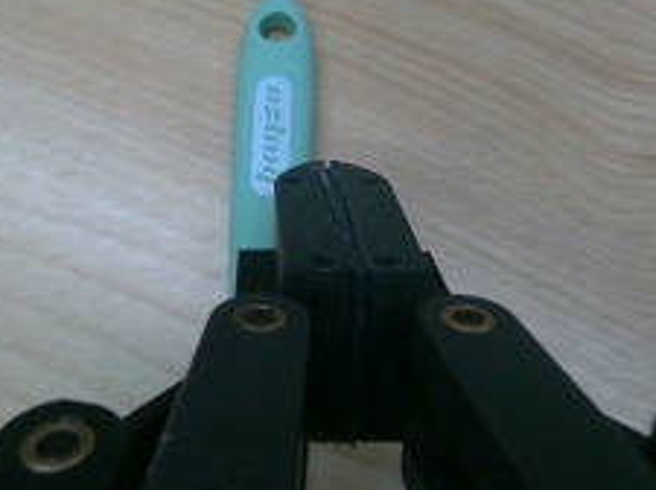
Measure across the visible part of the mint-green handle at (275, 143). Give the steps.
Actual span ≈ 1.3 cm
Edges: (234, 141), (312, 145)
Span in pixels = √((312 − 234)² + (145 − 141)²) = 78 px
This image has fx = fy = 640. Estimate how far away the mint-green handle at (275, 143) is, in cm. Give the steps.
Distance from the camera = focal length × actual span ÷ span in pixels = 640 × 1.3 ÷ 78 = 10.7 cm
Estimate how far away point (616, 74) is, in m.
0.126
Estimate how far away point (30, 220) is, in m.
0.123
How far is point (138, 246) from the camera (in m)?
0.119
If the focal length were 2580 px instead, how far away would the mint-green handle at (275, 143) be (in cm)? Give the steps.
Distance from the camera = focal length × actual span ÷ span in pixels = 2580 × 1.3 ÷ 78 = 43.0 cm
